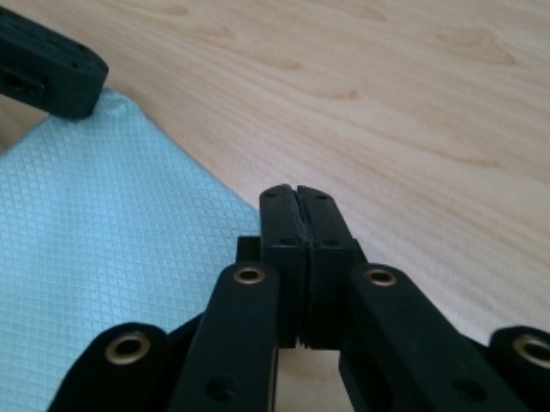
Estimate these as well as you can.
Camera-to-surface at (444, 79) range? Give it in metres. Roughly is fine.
It's roughly 0.17 m from the lens.

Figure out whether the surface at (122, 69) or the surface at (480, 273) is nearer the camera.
The surface at (480, 273) is the nearer one.

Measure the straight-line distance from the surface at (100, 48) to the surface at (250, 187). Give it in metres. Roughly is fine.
My estimate is 0.13 m.

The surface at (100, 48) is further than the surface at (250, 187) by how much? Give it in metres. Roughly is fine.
Estimated 0.06 m.

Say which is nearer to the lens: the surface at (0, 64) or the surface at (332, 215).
The surface at (332, 215) sits closer.

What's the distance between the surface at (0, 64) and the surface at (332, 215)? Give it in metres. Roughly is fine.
approx 0.12 m

